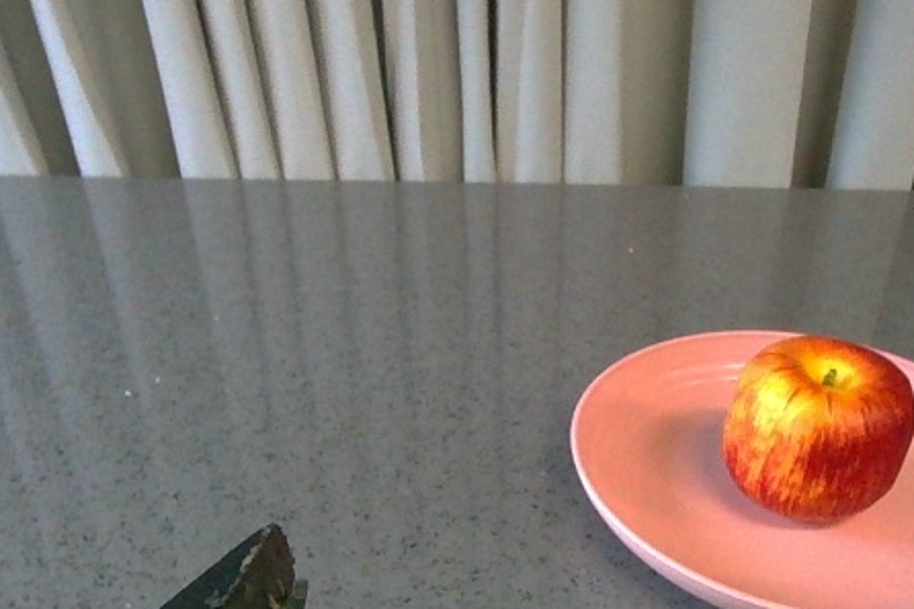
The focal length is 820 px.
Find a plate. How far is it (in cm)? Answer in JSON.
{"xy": [673, 507], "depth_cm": 33.8}
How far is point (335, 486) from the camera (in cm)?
35.5
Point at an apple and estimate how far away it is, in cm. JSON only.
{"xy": [818, 427], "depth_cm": 29.2}
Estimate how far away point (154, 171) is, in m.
0.747
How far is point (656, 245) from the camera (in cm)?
61.4
